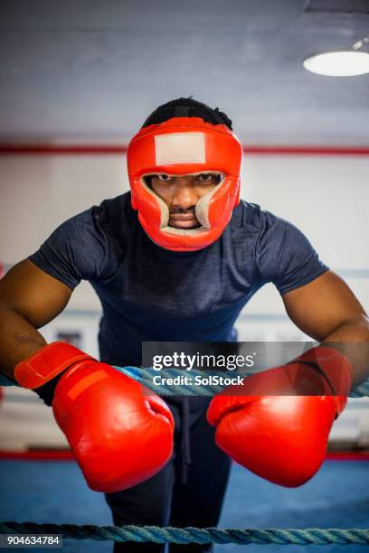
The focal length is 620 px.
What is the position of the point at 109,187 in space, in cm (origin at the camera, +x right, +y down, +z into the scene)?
(-34, -40, 276)

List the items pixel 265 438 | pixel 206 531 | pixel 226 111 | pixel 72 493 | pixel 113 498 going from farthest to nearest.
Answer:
1. pixel 72 493
2. pixel 226 111
3. pixel 113 498
4. pixel 206 531
5. pixel 265 438

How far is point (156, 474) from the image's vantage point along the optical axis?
102 centimetres

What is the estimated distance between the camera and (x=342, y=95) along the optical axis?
193 centimetres

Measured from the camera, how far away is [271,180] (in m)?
2.78

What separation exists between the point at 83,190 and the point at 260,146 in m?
0.82

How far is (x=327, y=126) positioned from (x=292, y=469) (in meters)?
1.86

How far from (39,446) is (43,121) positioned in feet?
5.34

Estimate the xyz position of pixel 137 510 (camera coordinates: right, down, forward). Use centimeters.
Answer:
(-8, 39, 102)

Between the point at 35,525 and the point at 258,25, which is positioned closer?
the point at 35,525

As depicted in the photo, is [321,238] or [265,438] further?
[321,238]

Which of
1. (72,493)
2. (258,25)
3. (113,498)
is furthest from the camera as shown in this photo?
(72,493)

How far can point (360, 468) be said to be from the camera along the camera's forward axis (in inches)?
114

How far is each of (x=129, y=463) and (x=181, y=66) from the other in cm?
134

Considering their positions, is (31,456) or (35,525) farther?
(31,456)

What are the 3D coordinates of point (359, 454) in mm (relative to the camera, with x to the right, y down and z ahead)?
(860, 878, 3023)

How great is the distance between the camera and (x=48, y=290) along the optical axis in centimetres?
90

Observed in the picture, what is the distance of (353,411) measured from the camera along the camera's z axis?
3.01 m

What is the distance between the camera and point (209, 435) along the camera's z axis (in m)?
1.13

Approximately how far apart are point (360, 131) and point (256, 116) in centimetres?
44

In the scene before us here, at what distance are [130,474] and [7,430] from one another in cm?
260

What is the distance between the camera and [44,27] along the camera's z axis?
1503 mm

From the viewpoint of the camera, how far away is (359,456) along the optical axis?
3.01 meters
